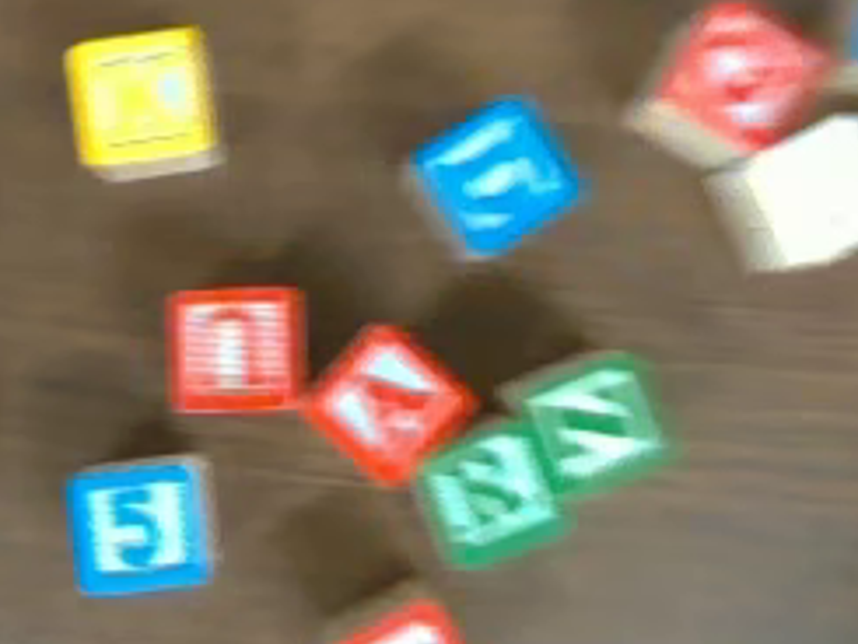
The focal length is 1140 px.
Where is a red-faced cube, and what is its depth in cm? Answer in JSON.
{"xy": [232, 327], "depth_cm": 27.8}
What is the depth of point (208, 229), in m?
0.31
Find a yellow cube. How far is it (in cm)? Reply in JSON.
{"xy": [138, 82], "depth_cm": 27.6}
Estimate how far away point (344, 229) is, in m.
0.31
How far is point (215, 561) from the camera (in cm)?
30.9
